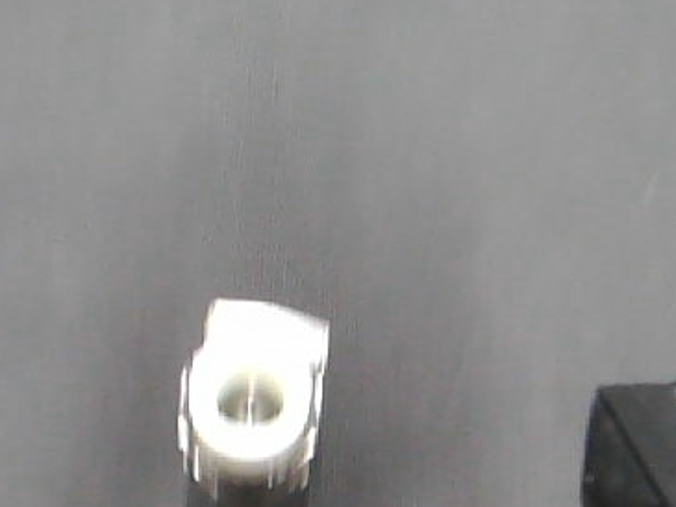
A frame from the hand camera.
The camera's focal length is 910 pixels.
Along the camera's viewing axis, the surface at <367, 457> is 40cm out.
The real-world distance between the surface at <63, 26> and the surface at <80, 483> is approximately 24cm.
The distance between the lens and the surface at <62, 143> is 44cm.
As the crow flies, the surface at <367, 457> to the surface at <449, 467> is 3cm.
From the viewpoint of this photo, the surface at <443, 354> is 42cm away.
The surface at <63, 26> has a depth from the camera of 47cm.
